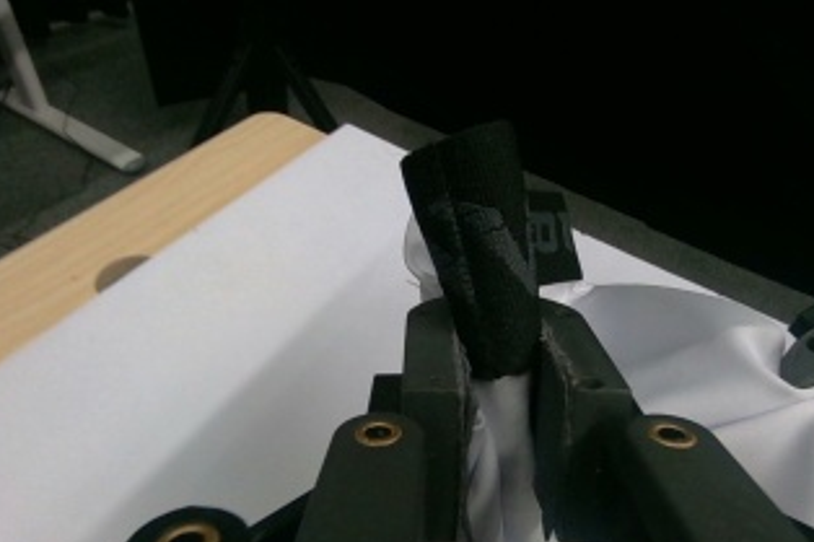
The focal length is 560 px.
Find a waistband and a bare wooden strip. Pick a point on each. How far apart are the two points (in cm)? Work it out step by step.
Waistband: pixel (480, 242), depth ≈ 8.9 cm
Bare wooden strip: pixel (60, 271), depth ≈ 40.5 cm
Offset across the image ≈ 28.1 cm
Depth offset = 40.5 − 8.9 = 31.6 cm
Total distance = √(offset across the image² + depth offset²) = √(28.1² + 31.6²) = 42.3 cm
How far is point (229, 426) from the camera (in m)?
0.33
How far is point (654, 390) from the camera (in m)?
0.12
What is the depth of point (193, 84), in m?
1.44
